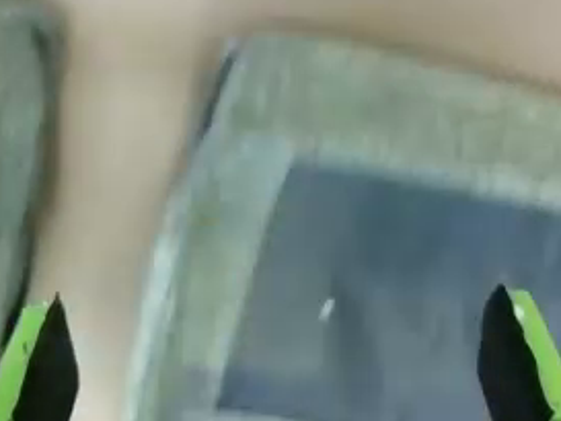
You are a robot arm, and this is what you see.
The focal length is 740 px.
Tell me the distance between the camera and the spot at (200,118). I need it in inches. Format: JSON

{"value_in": 11.6}

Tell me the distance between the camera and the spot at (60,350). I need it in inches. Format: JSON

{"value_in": 5.7}

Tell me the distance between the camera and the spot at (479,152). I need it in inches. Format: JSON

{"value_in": 8.7}

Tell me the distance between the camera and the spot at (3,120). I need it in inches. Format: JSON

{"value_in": 8.9}

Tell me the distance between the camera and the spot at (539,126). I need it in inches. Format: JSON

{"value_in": 10.1}

